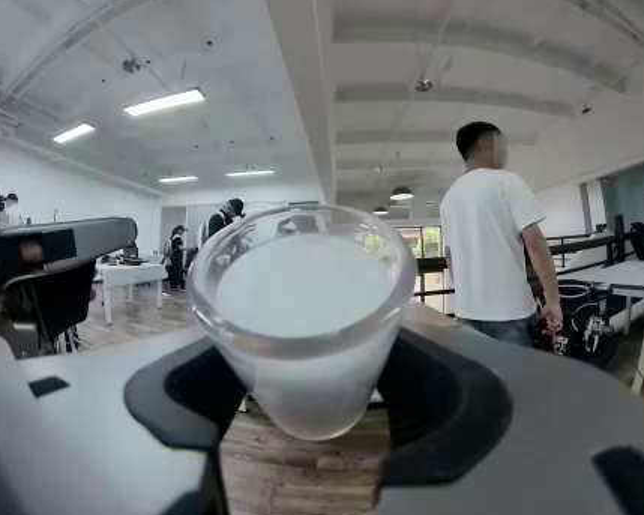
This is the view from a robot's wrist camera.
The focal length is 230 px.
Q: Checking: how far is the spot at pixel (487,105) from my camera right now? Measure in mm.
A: Approx. 3228 mm.
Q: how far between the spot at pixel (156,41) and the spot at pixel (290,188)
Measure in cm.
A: Approx. 469.2 cm.
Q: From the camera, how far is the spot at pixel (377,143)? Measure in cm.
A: Approx. 473.8 cm.
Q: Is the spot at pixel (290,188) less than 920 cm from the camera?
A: Yep.
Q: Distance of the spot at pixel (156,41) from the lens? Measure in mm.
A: Approx. 1630 mm.
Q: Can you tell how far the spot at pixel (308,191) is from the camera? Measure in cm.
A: Approx. 608.9 cm.
